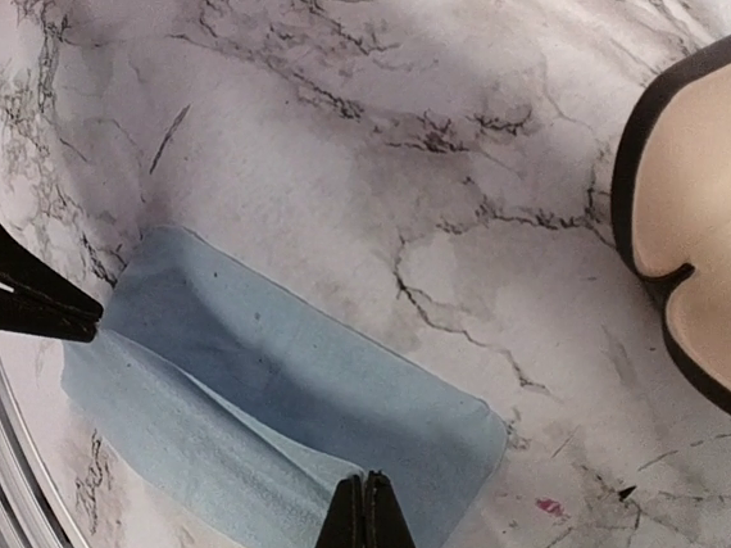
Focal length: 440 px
Q: Is pixel (291,23) nearer to the camera than pixel (499,494), or the other way round?
A) pixel (499,494)
B) pixel (291,23)
A: A)
Q: If you stretched a string from pixel (522,190) straight to pixel (291,23), how long would it be?
A) 6.0cm
B) 10.6cm
A: B)
Q: Pixel (558,295) — depth?
A) 6.4cm
B) 1.9cm
C) 3.5cm
D) 11.8cm
A: D)
Q: Camera distance of pixel (172,265)?
A) 13.7cm
B) 6.9cm
A: A)
Q: Please compute the straight-line distance between pixel (485,199) and pixel (181,531).
A) 26.2cm
B) 14.3cm
A: B)
